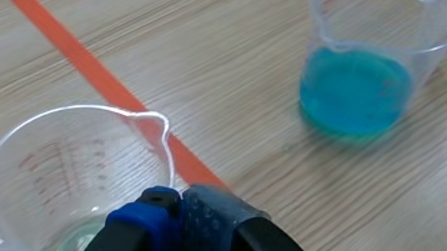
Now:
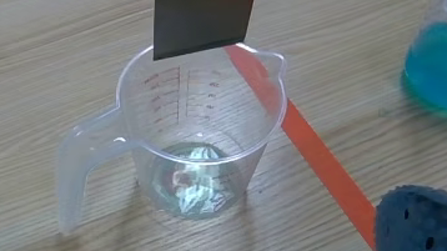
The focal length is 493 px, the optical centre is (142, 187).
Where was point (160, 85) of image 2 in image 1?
[39, 164]
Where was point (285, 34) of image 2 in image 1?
[175, 80]
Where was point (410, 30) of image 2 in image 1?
[298, 57]
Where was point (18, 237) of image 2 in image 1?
out of view
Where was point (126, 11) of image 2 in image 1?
[4, 82]
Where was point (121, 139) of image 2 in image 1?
out of view
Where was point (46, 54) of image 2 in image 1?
out of view
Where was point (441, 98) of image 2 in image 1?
[341, 124]
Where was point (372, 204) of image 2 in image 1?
hidden
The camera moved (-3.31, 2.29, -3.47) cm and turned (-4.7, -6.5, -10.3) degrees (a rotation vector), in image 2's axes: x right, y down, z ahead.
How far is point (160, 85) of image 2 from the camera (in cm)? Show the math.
Match in image 1: (39, 164)
Lens distortion: small
Without the rotation = (39, 164) rotated by (4.7, 6.5, 10.3) degrees = (105, 111)
Disparity in x = 105 - 160 = -55 px
Pixels from centre = 105 - 142 = -37 px
Depth = (focal length · move right - pixels from centre · move ahead) / disparity = (493 · (-3.31) - (-37) · (-3.47)) / (-55) = (-1631.83 - 128.39) / (-55) = -1760.22 / (-55) = 32.0 cm
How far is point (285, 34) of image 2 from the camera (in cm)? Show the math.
Match in image 1: (175, 80)
Lens distortion: small
Without the rotation = (175, 80) rotated by (4.7, 6.5, 10.3) degrees = (256, 48)
Disparity in x = 256 - 285 = -29 px
Pixels from centre = 256 - 142 = 114 px
Depth = (focal length · move right - pixels from centre · move ahead) / disparity = (493 · (-3.31) - 114 · (-3.47)) / (-29) = (-1631.83 - (-395.58)) / (-29) = -1236.25 / (-29) = 42.6 cm
